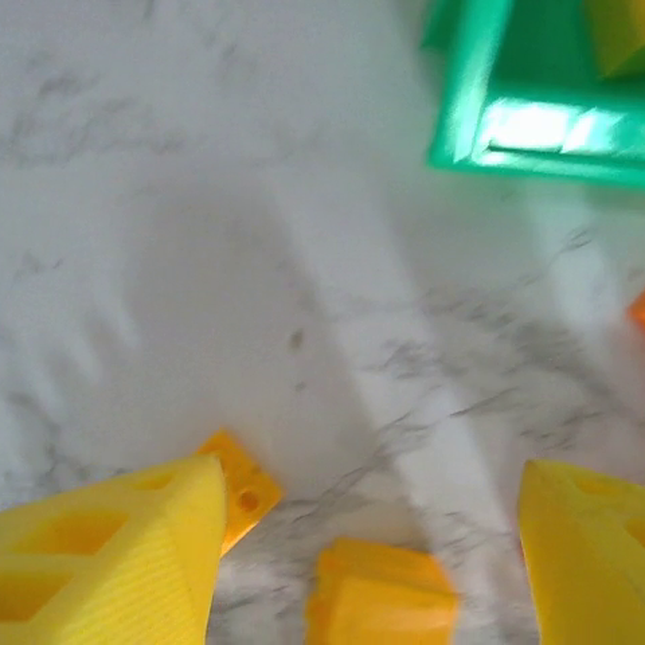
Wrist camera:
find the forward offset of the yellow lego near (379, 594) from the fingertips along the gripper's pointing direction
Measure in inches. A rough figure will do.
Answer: 1
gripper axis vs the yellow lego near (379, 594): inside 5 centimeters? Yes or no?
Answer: No
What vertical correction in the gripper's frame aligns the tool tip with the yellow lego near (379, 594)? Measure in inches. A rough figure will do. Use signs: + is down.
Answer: 3
